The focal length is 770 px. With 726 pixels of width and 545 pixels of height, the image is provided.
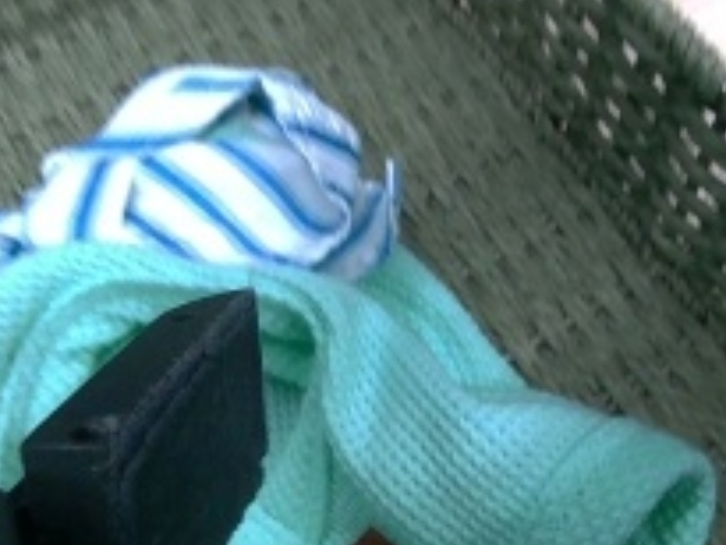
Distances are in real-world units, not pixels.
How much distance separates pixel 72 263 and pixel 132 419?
0.092 metres

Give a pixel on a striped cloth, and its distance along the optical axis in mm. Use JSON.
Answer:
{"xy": [193, 182], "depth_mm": 171}

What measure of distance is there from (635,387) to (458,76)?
100 mm

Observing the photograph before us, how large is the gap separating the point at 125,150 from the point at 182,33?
0.069 m

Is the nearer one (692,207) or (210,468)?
(210,468)

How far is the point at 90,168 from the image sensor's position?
17.4 cm

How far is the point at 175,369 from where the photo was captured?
0.265 ft

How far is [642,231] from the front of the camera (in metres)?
0.180

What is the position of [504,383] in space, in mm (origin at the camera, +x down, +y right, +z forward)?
(25, 32, 170)

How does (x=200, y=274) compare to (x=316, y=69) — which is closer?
(x=200, y=274)

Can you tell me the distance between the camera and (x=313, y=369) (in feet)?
0.511

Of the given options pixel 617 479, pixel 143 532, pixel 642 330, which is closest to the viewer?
pixel 143 532

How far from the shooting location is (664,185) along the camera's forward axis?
161 mm

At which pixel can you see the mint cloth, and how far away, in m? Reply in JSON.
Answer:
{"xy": [476, 461], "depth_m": 0.128}

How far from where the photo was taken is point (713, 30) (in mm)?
219

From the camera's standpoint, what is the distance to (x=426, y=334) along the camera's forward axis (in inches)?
6.84

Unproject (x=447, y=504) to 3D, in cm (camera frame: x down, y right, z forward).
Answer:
(4.0, 1.5, 13.0)

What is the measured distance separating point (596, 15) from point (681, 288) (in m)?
0.067

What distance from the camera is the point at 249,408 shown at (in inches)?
3.80
